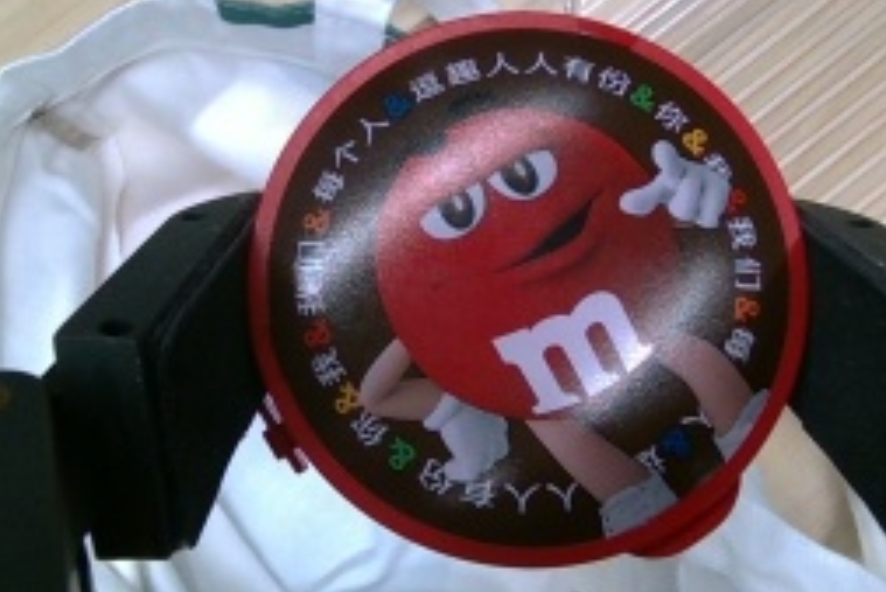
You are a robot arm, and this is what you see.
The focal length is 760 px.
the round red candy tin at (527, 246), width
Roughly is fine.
Just about 7 centimeters.
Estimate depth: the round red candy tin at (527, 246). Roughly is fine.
The round red candy tin at (527, 246) sits about 9 centimeters away.
